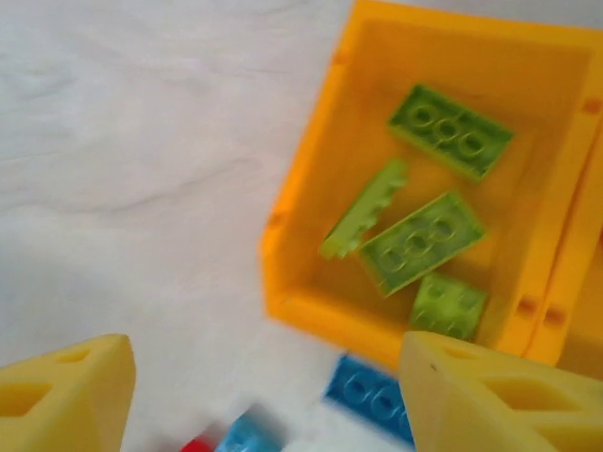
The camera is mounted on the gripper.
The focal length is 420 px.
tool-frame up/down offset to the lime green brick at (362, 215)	Down: 2 inches
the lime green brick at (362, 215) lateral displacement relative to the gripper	Right: 2 inches
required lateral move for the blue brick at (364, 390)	Right
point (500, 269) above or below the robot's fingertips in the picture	Above
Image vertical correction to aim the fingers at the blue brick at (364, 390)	Down
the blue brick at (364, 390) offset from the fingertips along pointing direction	4 inches
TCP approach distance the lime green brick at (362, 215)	6 inches
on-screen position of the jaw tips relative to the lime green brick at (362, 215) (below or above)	Below
